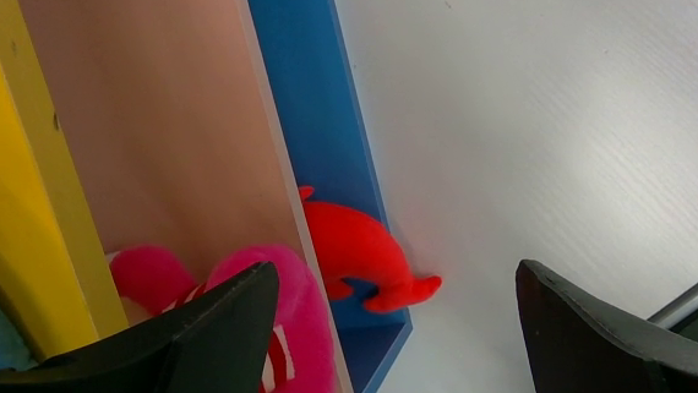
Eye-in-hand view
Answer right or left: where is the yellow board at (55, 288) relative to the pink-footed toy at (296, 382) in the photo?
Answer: left
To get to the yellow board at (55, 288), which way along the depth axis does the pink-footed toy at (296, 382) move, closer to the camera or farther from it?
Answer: closer
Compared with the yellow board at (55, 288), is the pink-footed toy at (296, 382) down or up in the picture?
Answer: down
